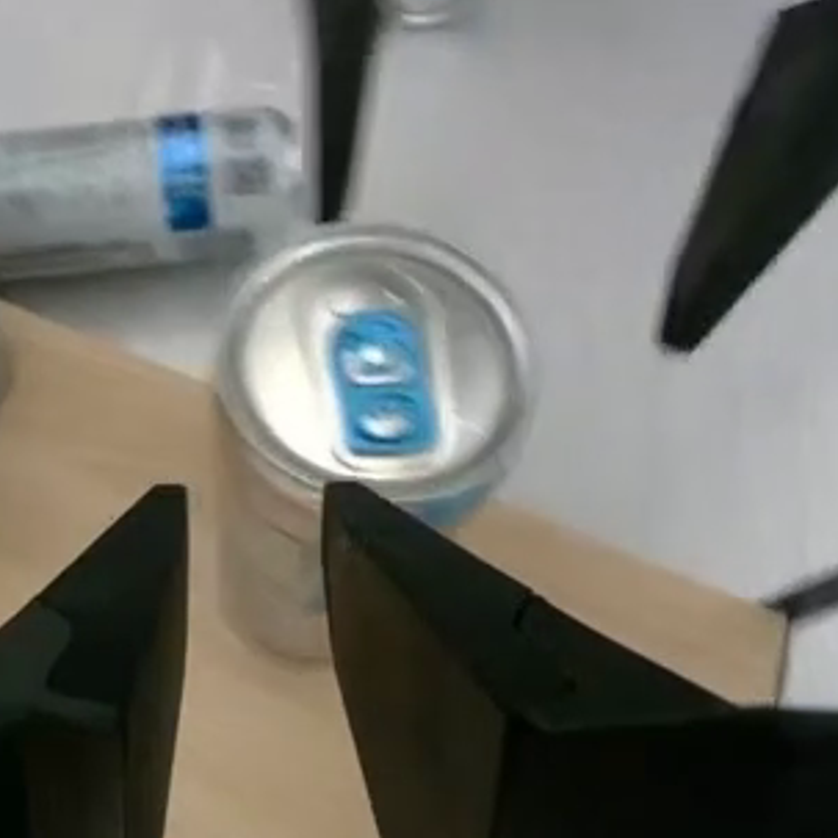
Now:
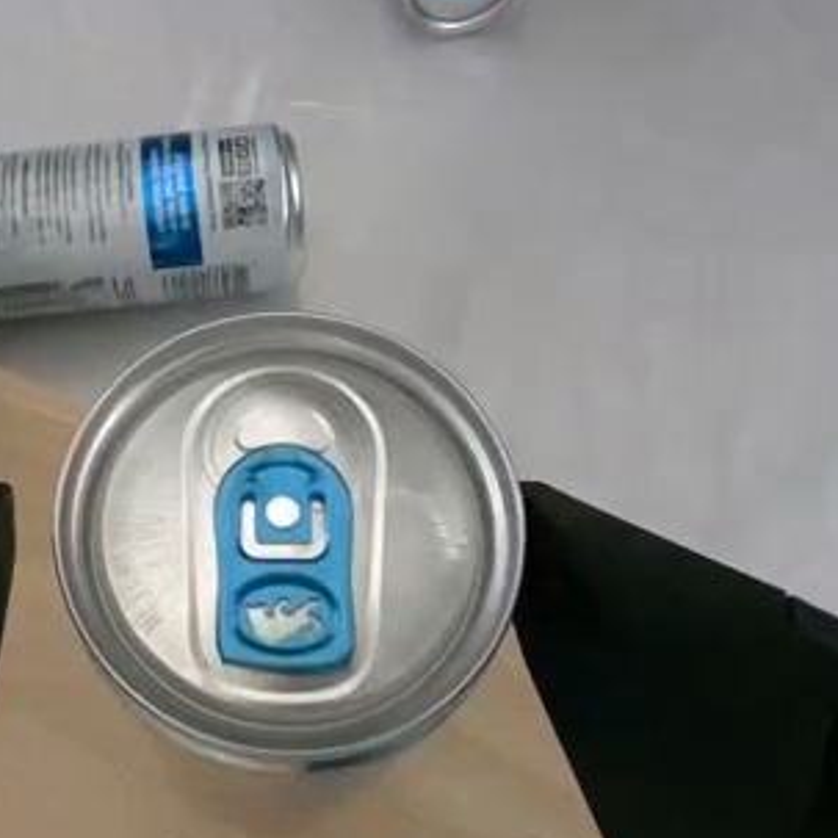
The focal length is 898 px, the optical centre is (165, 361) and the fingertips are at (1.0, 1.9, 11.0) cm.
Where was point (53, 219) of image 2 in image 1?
[82, 188]
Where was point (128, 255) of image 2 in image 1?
[148, 219]
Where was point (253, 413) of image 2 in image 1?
[339, 292]
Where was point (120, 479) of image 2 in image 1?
[256, 343]
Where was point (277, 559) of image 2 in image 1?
[375, 384]
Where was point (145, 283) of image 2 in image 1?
[163, 244]
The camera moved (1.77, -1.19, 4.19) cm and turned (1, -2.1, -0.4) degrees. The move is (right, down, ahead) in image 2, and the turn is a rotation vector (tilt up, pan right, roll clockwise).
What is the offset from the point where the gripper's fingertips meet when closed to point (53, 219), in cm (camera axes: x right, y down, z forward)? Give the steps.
Match in image 1: (82, 188)
Lens distortion: small
Corrected for the turn = (82, 188) rotated by (-1, 2.1, 0.4) degrees = (116, 204)
Disparity in x = 116 - 53 = 63 px
Pixels from centre = 116 - 165 = -49 px
Depth = (focal length · move right - pixels from centre · move ahead) / disparity = (898 · 1.77 - (-49) · 4.19) / 63 = (1589.46 - (-205.31)) / 63 = 1794.77 / 63 = 28.5 cm
Right of the camera = (x - centre x) · depth / focal length = (53 - 165) · 28.5 / 898 = -3.6 cm
Down from the camera = (y - centre y) · depth / focal length = (219 - 361) · 28.5 / 898 = -4.5 cm
Offset = (right, down, depth) - fingertips = (-3.6, -4.5, 28.5) - (1.0, 1.9, 11.0) = (-4.6, -6.4, 17.5) cm
Would closing now pinch that exact spot? no
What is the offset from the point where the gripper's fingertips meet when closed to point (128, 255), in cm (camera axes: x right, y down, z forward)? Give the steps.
Match in image 1: (148, 219)
Lens distortion: small
Corrected for the turn = (148, 219) rotated by (-1, 2.1, 0.4) degrees = (182, 235)
Disparity in x = 182 - 128 = 54 px
Pixels from centre = 182 - 165 = 17 px
Depth = (focal length · move right - pixels from centre · move ahead) / disparity = (898 · 1.77 - 17 · 4.19) / 54 = (1589.46 - 71.23) / 54 = 1518.23 / 54 = 28.1 cm
Right of the camera = (x - centre x) · depth / focal length = (128 - 165) · 28.1 / 898 = -1.2 cm
Down from the camera = (y - centre y) · depth / focal length = (255 - 361) · 28.1 / 898 = -3.3 cm
Offset = (right, down, depth) - fingertips = (-1.2, -3.3, 28.1) - (1.0, 1.9, 11.0) = (-2.2, -5.2, 17.1) cm
Would closing now pinch that exact spot? no
